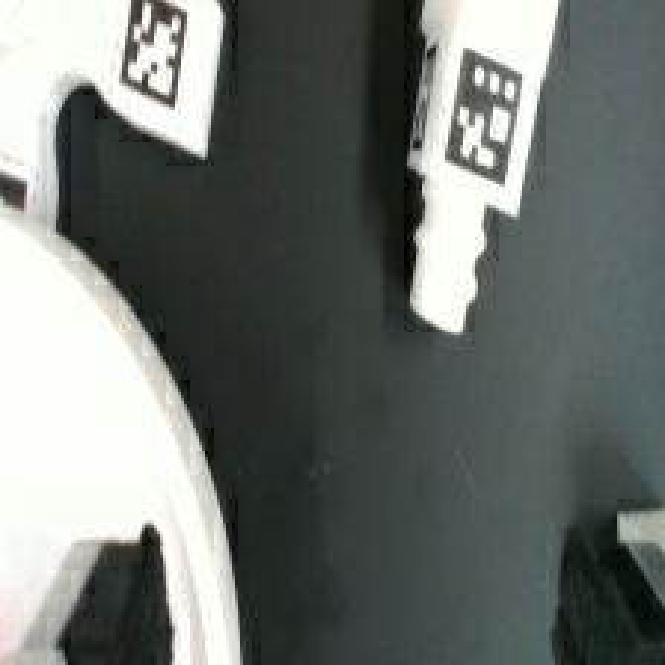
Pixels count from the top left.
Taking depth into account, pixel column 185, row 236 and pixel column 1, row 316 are 6.1 centimeters apart.
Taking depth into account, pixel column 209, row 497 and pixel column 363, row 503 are 5.9 centimeters apart.
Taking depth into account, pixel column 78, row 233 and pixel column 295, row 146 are 8.3 centimeters apart.
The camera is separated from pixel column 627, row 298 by 18.8 centimeters.
